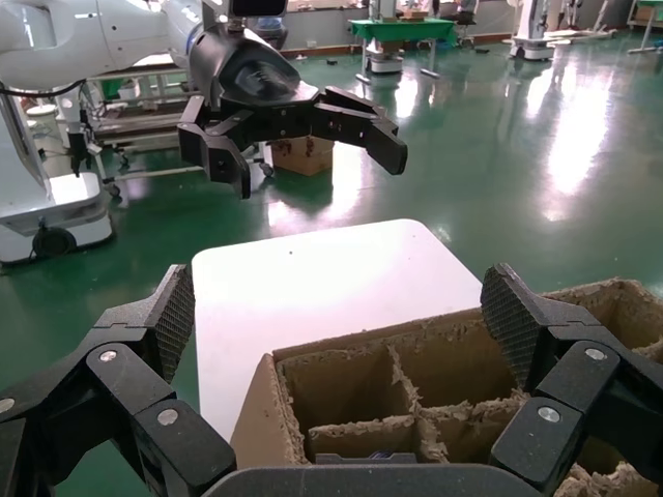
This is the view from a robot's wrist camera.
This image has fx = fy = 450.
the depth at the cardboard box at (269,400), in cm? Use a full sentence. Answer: Relative to the camera, the cardboard box at (269,400) sits at a depth of 36.6 cm.
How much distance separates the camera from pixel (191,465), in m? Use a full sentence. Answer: The estimated depth of pixel (191,465) from the camera is 0.070 m.
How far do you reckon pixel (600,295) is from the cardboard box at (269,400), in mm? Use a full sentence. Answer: The distance separating pixel (600,295) and the cardboard box at (269,400) is roughly 357 mm.
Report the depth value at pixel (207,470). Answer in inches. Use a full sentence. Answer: From the lens, pixel (207,470) is about 2.7 in away.
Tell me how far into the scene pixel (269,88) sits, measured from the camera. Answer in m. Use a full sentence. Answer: The range from the camera to pixel (269,88) is 0.365 m.
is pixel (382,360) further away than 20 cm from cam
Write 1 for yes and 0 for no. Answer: 1
